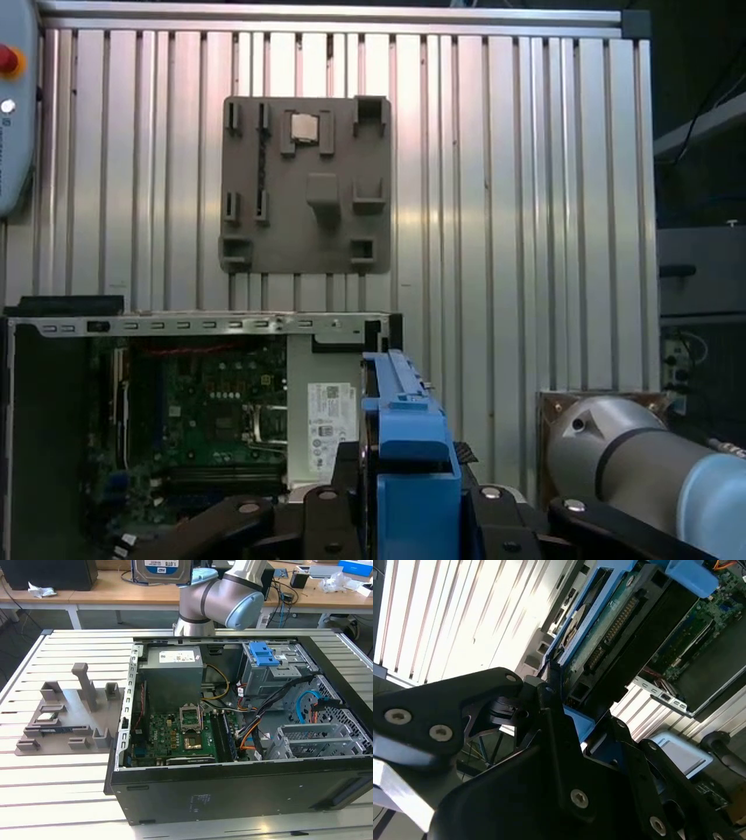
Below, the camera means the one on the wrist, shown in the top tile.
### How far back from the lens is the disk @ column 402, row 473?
4.9 inches

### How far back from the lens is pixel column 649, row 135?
23.3 inches

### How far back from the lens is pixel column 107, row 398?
21.0 inches

